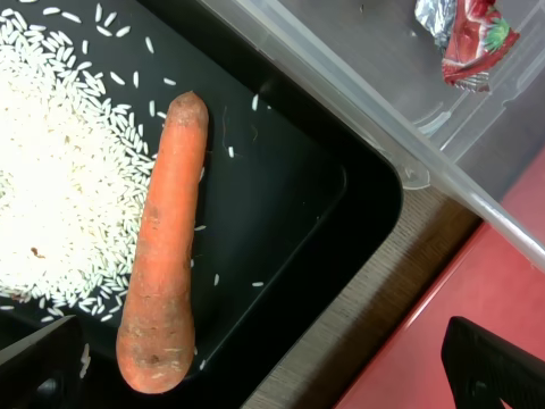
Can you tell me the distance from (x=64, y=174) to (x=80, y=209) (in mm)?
18

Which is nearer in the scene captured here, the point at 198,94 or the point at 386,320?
the point at 198,94

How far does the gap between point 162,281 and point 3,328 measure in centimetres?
9.5

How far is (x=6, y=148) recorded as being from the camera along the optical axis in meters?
0.16

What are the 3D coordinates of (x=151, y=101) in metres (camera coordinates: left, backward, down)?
(0.055, -0.167, -0.047)

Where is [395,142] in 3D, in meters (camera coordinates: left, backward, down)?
(-0.065, -0.195, -0.033)

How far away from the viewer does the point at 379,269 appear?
22.7 centimetres

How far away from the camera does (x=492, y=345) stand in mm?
77

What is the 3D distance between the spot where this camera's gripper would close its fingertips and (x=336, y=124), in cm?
9.2

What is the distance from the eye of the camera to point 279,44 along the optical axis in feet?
0.55

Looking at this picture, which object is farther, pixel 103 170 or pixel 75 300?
pixel 75 300

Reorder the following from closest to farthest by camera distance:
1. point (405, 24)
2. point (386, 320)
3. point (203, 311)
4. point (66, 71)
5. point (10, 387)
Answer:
point (10, 387)
point (66, 71)
point (405, 24)
point (203, 311)
point (386, 320)

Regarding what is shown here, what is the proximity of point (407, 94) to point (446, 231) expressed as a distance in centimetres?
9.0

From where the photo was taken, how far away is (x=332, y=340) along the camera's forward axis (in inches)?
9.41

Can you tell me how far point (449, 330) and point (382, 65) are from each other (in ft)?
0.44

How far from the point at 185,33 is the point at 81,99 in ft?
0.18

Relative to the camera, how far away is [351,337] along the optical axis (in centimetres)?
24.2

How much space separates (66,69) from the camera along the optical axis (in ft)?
0.51

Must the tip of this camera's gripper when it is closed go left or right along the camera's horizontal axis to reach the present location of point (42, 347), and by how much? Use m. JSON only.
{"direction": "left", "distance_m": 0.047}

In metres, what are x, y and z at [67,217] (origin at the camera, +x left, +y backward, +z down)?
(0.099, -0.175, 0.006)

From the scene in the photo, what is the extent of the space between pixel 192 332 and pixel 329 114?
124 millimetres

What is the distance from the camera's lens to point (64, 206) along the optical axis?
17.3 cm

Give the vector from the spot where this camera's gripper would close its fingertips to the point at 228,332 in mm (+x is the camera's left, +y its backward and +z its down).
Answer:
(24, -123, 42)

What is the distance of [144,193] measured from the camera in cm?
17.9

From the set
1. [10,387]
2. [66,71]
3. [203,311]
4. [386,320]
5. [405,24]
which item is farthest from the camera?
[386,320]

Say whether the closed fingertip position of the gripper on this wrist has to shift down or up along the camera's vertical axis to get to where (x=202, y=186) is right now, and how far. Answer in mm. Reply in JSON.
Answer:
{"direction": "up", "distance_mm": 43}

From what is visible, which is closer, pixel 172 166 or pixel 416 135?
pixel 172 166
